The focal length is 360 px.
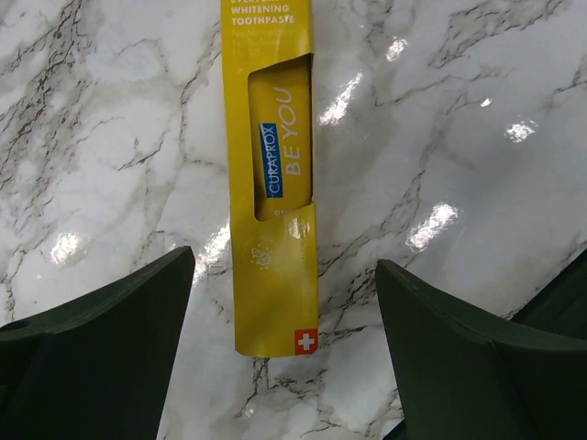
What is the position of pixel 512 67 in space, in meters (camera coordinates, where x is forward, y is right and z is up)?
(0.171, 0.104, 0.075)

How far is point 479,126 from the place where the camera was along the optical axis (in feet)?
0.568

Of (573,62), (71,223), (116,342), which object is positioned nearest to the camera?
(116,342)

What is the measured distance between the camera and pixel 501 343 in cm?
6.5

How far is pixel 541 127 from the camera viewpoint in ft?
0.560

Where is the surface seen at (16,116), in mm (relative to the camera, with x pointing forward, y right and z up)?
(193, -152, 58)

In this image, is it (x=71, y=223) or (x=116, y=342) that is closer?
(x=116, y=342)

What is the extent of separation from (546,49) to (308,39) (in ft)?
0.382

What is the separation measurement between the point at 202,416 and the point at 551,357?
0.612 feet

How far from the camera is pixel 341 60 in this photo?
0.177 metres

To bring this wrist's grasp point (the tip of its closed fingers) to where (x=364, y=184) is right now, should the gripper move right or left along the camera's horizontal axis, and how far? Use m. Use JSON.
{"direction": "right", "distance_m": 0.040}

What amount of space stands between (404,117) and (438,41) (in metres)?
0.040

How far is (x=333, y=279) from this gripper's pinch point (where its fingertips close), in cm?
4.2

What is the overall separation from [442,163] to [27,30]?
22.8 cm

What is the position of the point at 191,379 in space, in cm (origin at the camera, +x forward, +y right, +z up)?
(19.1, -5.6, -8.3)

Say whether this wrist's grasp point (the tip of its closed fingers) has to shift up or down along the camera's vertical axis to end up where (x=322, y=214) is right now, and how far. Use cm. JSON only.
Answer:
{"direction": "up", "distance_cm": 2.4}

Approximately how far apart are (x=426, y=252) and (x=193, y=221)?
119 mm

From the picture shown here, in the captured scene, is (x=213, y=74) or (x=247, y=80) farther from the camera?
(x=213, y=74)

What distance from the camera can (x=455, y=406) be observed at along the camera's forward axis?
0.256ft

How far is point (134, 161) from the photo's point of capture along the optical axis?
18.8cm

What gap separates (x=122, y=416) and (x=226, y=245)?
0.102m

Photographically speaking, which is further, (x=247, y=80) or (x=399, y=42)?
(x=399, y=42)

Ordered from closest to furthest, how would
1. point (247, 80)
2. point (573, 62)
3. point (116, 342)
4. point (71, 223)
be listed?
point (116, 342)
point (247, 80)
point (573, 62)
point (71, 223)

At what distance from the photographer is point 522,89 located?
0.560 ft

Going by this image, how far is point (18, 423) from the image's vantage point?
0.061 meters

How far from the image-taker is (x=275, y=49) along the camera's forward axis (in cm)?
14.5

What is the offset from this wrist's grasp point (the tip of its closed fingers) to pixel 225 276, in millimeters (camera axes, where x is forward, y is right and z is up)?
(38, -30, -8)
